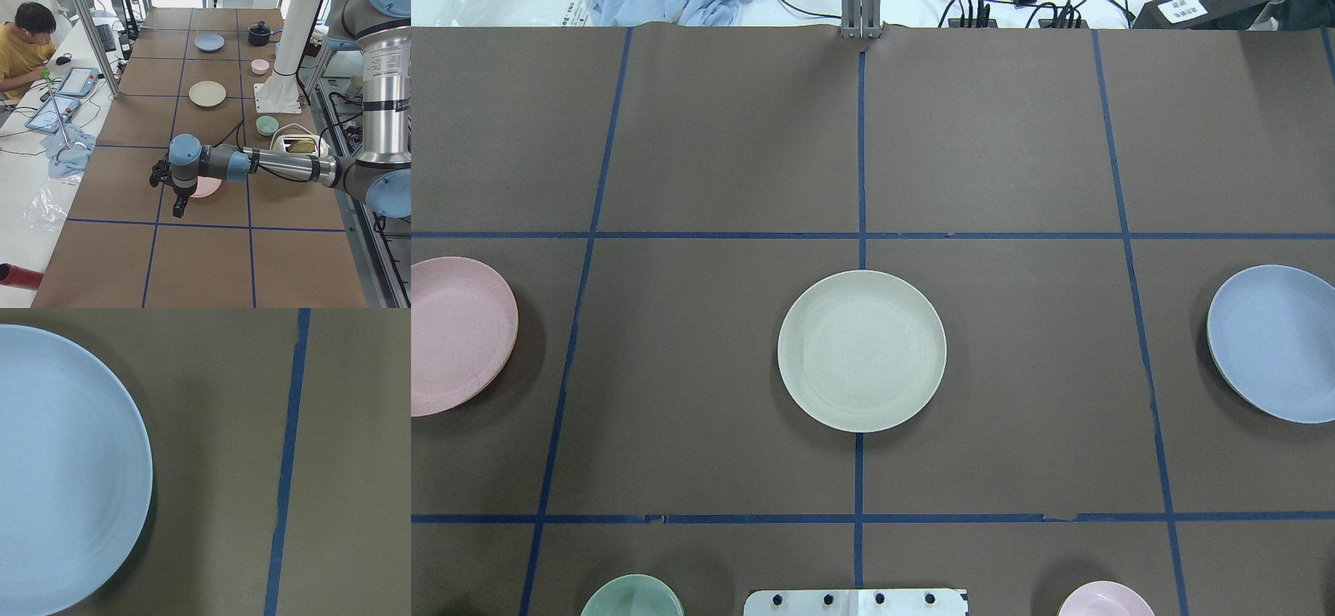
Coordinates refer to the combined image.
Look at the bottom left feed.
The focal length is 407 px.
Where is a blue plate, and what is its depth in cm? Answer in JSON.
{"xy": [44, 473], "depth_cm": 33.6}
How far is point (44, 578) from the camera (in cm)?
33.2
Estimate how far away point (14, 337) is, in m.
0.315
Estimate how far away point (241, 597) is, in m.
0.343
